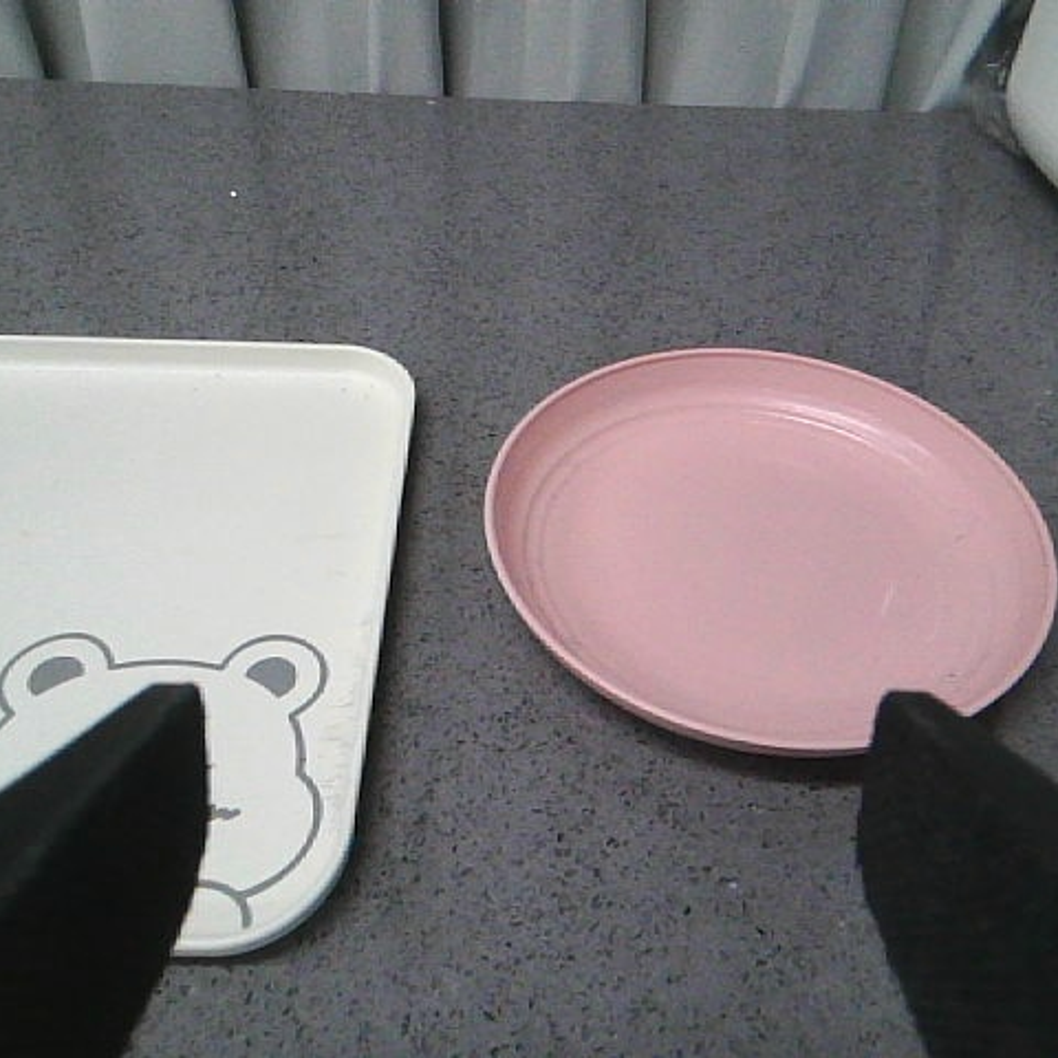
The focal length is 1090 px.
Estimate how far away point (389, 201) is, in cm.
61.1
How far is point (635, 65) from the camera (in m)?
0.70
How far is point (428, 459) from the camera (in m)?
0.45
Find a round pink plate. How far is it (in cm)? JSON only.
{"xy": [754, 541], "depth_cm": 41.2}
